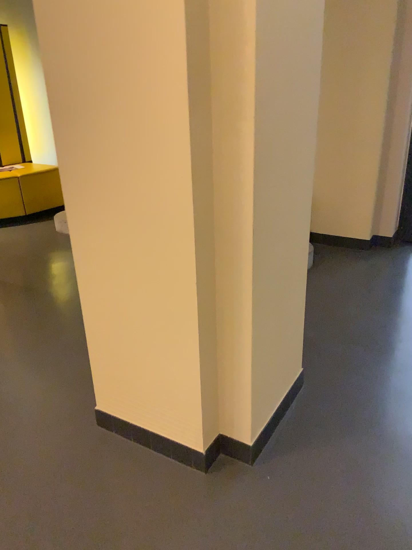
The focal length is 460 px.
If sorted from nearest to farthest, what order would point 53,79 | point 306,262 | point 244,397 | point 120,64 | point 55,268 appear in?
point 120,64 < point 53,79 < point 244,397 < point 306,262 < point 55,268

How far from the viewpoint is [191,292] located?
147 cm

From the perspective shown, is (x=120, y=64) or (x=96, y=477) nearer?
(x=120, y=64)

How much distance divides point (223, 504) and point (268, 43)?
4.94 feet

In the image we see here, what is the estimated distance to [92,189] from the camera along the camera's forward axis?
1521 millimetres

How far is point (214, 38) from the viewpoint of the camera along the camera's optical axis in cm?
126

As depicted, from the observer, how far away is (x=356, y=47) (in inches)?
129

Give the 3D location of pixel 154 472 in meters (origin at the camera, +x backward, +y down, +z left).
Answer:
(-1.74, 0.78, 0.19)

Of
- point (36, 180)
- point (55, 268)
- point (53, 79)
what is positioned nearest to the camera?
point (53, 79)

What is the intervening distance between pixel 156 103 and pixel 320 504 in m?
1.43

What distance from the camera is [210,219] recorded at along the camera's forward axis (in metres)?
1.44

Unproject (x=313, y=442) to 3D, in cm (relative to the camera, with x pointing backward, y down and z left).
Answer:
(-186, 71, -44)

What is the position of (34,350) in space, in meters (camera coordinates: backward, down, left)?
(-2.56, 0.46, 0.96)

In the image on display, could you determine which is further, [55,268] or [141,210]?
[55,268]

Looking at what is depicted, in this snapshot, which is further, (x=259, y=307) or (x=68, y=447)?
(x=68, y=447)

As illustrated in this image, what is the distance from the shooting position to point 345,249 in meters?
3.85

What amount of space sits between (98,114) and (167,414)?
1094 mm

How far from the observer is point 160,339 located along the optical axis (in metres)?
1.60

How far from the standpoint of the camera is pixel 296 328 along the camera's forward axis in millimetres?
1974

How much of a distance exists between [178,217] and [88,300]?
58 cm

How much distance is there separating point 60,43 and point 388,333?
2.20m

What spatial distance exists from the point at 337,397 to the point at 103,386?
106 centimetres

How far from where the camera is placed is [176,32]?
1186 millimetres
